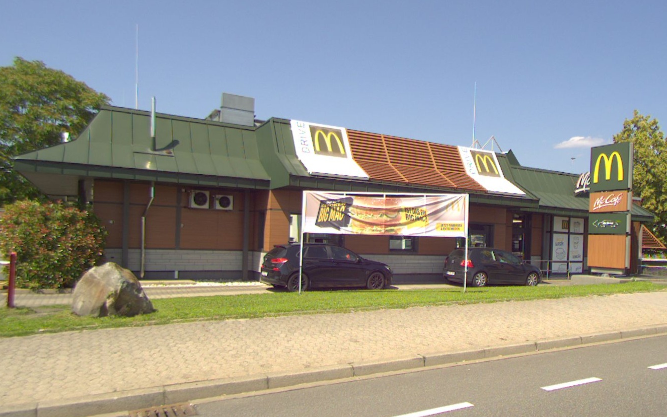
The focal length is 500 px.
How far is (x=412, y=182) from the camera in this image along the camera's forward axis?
669 inches

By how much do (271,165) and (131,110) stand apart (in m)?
4.83

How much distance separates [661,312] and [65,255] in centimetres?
1475

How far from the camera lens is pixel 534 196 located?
19.3 metres

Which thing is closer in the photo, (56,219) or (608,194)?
(56,219)

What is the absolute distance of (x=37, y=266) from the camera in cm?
1408

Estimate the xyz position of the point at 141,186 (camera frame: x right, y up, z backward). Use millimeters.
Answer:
(-6141, 660, -16848)

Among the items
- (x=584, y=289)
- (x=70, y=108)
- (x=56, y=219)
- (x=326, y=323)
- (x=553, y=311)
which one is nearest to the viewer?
(x=326, y=323)

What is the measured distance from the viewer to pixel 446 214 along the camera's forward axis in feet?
38.7

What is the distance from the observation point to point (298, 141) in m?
16.7

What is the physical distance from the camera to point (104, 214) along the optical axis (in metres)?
16.4

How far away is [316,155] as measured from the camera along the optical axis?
16586 millimetres

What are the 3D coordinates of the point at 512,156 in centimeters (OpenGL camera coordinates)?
(896, 250, -2426)

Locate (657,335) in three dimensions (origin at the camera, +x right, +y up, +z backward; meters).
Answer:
(5.36, -2.00, -7.60)

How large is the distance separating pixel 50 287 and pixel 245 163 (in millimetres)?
6555

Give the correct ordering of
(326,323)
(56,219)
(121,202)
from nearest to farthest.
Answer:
(326,323)
(56,219)
(121,202)

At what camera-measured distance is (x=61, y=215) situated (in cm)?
1444

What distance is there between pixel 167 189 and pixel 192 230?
1.52 metres

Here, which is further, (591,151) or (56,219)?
(591,151)

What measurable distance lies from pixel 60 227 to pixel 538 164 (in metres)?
20.9

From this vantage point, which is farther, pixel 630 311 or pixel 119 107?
pixel 119 107

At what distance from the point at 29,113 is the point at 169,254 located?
102 feet

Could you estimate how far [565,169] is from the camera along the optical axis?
25.8m
